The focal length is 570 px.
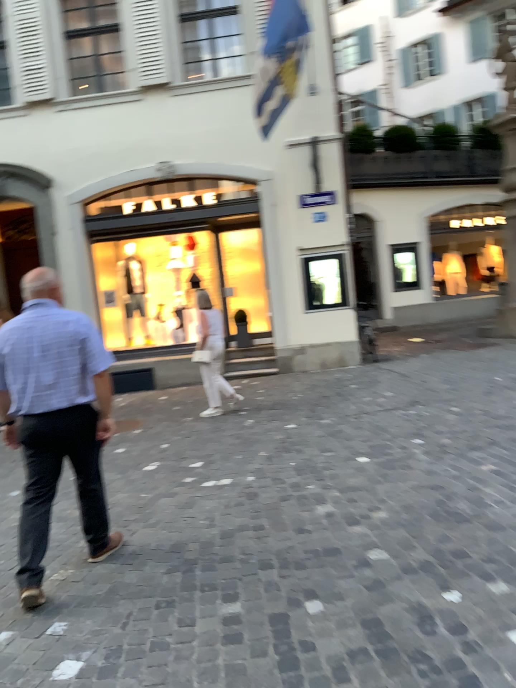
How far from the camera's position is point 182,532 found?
3484 millimetres

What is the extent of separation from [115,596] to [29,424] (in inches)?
37.4

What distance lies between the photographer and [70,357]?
2.94 metres

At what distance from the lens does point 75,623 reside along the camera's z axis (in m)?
2.61

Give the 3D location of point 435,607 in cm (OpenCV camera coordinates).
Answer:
(73, 111, 235)

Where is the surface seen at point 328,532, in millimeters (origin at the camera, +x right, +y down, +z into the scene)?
(396, 1091, 3189)

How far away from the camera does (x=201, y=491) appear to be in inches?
165

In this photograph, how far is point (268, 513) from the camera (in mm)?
3592

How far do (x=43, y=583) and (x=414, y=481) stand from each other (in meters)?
2.33

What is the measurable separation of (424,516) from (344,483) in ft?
2.55

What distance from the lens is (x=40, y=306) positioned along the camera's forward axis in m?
3.01

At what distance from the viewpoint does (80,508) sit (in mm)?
3217

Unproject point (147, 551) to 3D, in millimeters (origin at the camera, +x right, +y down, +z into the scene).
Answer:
(-624, 1228, 3275)

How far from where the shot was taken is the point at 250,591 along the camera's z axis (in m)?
2.68

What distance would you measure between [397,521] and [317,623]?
1.02 metres

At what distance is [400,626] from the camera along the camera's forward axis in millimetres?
2260
